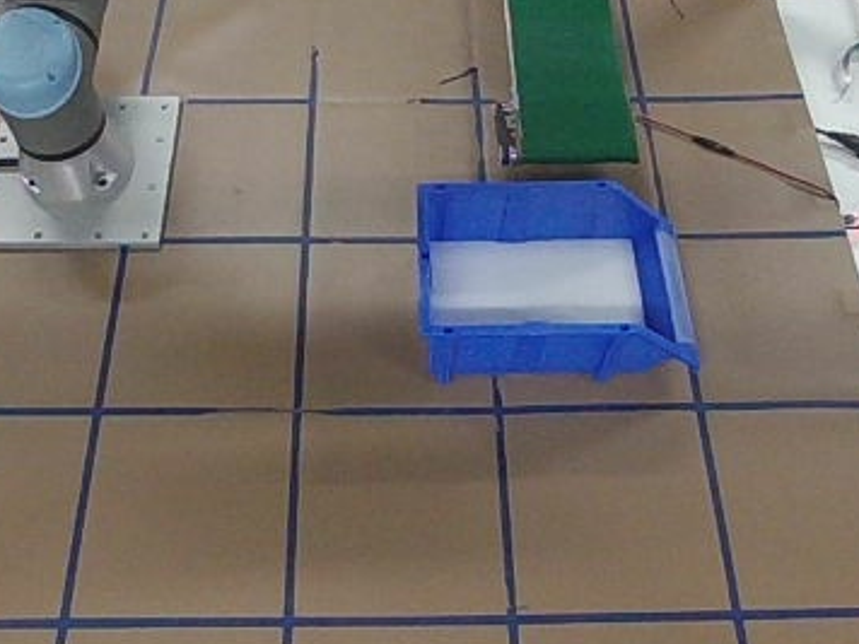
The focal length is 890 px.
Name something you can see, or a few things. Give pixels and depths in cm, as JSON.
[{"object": "red black conveyor wire", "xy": [713, 145], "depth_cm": 125.4}, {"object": "white foam pad", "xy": [548, 278], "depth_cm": 111.3}]
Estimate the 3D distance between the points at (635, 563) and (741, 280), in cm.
40.0
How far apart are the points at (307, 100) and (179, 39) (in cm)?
23.3
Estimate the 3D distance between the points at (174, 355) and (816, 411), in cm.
77.5
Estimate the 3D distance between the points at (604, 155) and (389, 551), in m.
0.576
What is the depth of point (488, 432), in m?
1.049
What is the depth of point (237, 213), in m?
1.208
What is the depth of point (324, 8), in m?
1.393
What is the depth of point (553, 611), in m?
0.950
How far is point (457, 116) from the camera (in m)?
1.281
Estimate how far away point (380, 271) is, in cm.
115.7
